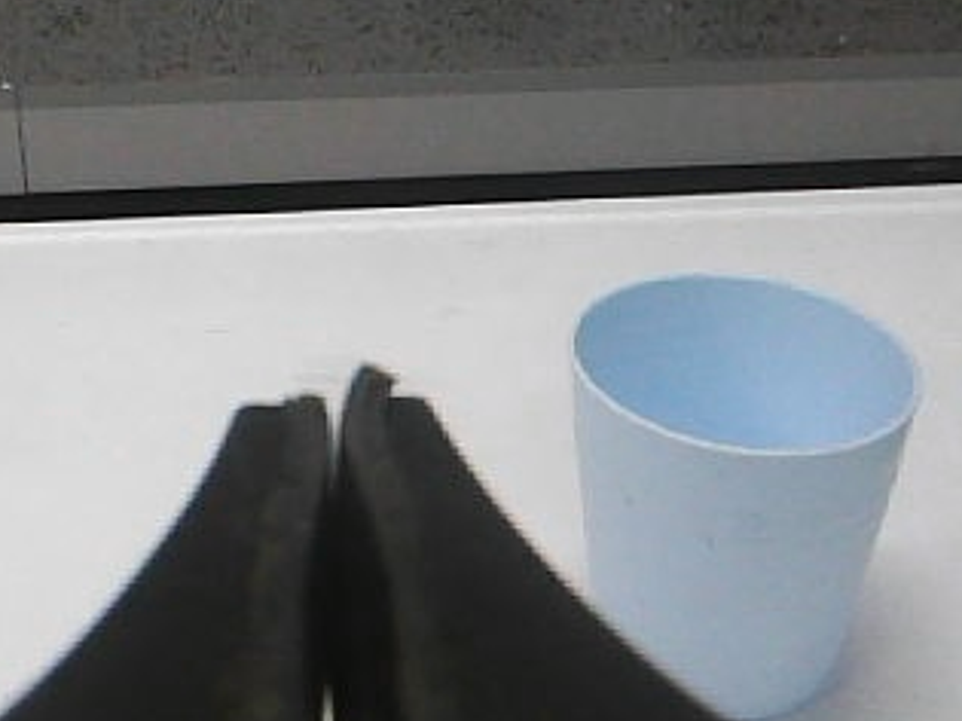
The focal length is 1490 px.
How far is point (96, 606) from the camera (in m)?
0.385
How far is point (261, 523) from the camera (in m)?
0.099
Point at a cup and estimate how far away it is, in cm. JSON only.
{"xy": [743, 404], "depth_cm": 37.8}
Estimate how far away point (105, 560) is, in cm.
40.1
